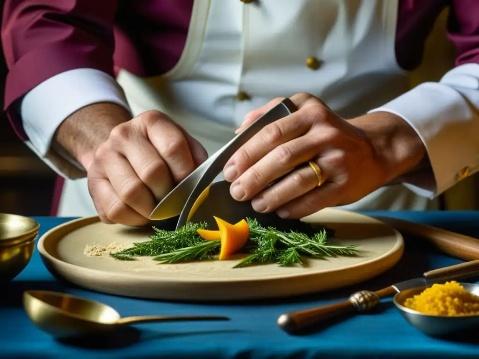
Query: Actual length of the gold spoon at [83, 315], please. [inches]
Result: 6.0
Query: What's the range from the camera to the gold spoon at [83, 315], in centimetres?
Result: 72.5
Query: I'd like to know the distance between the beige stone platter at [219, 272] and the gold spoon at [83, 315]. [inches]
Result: 5.7
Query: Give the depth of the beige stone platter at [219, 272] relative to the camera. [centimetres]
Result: 82.6
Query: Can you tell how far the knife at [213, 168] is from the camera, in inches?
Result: 36.9
